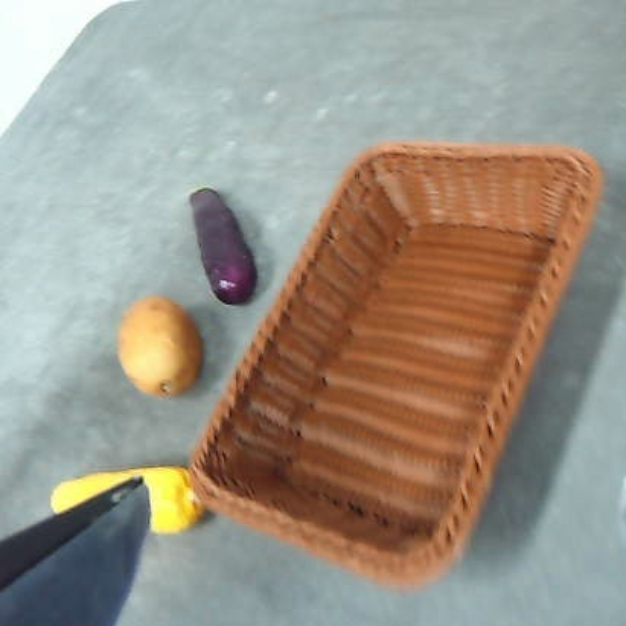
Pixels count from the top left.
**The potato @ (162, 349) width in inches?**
2.3 inches.

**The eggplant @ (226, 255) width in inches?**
1.4 inches.

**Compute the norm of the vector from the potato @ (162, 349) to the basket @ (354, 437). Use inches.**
6.4 inches.

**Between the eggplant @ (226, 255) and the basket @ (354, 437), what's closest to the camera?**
The basket.

